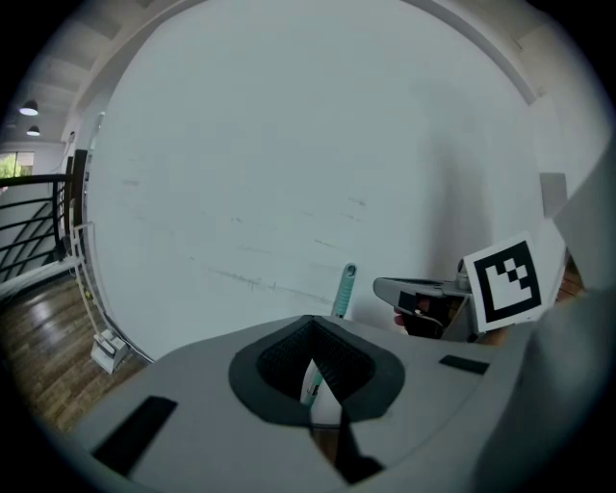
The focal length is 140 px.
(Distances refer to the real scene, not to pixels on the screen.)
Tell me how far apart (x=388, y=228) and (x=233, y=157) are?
0.33 metres

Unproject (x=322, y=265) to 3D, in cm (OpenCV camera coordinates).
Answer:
(2.5, 3.8, 27.3)

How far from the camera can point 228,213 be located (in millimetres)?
257

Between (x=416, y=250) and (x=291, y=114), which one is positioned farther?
(x=416, y=250)

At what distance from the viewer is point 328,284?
0.28m

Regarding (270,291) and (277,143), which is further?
(270,291)

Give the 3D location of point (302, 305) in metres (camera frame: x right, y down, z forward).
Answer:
(-0.014, 0.127, 0.292)

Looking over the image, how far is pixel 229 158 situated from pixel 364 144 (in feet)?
0.83

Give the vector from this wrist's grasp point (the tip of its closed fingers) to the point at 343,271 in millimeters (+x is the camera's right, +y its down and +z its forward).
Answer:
(57, -4, 165)

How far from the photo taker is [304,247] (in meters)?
0.27

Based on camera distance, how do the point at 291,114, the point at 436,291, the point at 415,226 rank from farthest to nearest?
the point at 415,226 > the point at 291,114 > the point at 436,291

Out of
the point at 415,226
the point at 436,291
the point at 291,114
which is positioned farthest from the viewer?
the point at 415,226

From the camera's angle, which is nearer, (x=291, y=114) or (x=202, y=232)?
(x=291, y=114)

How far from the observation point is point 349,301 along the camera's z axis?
28.9 cm

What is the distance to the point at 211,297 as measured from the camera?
29.8 cm

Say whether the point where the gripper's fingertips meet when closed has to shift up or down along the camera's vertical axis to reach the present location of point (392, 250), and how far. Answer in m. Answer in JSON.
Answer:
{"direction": "up", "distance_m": 0.043}

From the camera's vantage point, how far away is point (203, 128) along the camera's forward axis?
21.8 centimetres

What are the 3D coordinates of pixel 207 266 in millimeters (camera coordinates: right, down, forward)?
(-226, 46, 282)

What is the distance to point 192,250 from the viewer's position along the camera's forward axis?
0.28m

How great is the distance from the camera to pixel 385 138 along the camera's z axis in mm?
220

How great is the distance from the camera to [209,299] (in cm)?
30.0

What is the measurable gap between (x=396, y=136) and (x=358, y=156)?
9.6 centimetres

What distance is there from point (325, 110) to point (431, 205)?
0.923 feet

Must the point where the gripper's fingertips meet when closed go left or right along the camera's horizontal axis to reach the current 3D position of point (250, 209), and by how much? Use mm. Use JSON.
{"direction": "left", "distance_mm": 117}

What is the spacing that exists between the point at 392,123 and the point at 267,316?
19.00 inches

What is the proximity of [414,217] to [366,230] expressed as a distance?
0.11 m

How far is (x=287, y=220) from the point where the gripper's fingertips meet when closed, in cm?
18.4
